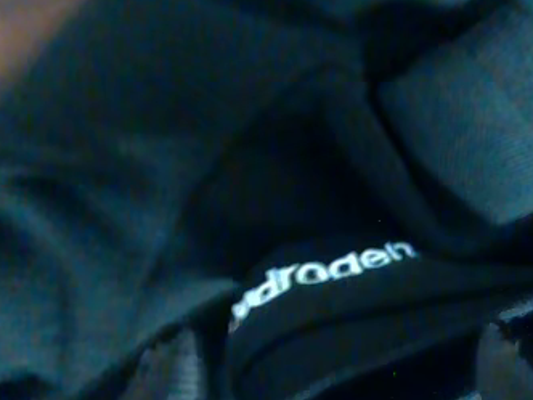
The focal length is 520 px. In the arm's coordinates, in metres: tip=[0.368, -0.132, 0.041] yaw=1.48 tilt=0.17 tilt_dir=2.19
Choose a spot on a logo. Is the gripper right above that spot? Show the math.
Logo: at (309, 275)
Spot straight below the gripper: (334, 350)
Gap right in the picture ~ -0.004 m
Gap up in the picture ~ 0.006 m
Picture right, in the arm's axes = (cos(yaw), sin(yaw)) = (cos(1.48), sin(1.48)) = (0.091, 0.996)
Picture up, in the arm's axes = (-sin(yaw), cos(yaw)) = (-0.996, 0.091)
Move = gap right * picture right + gap up * picture up = -0.004 * (0.091, 0.996) + 0.006 * (-0.996, 0.091) = (-0.006, -0.003) m
New position = tip + move = (0.368, -0.132) + (-0.006, -0.003) = (0.362, -0.135) m
Length of the move = sqrt((-0.006)**2 + (-0.003)**2) = 0.007 m
Lined up (within 0.02 m)? 0.007 < 0.02, so yes
